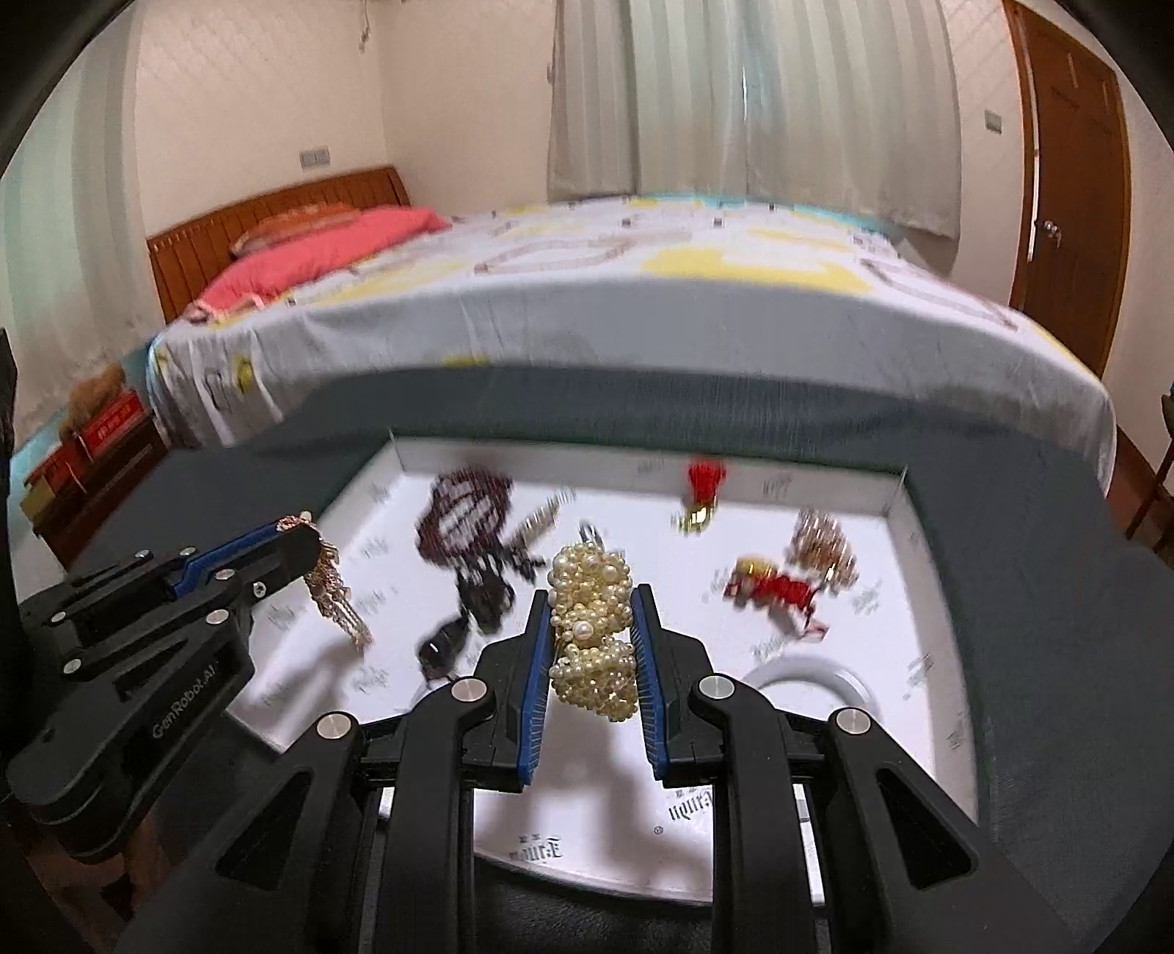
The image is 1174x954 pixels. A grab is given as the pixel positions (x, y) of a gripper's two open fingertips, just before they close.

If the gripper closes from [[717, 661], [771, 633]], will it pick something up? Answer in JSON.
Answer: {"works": false, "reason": "misses"}

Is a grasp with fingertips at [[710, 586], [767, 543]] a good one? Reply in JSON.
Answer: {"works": false, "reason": "slips"}

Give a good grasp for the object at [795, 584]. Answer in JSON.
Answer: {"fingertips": [[748, 619], [806, 572]]}

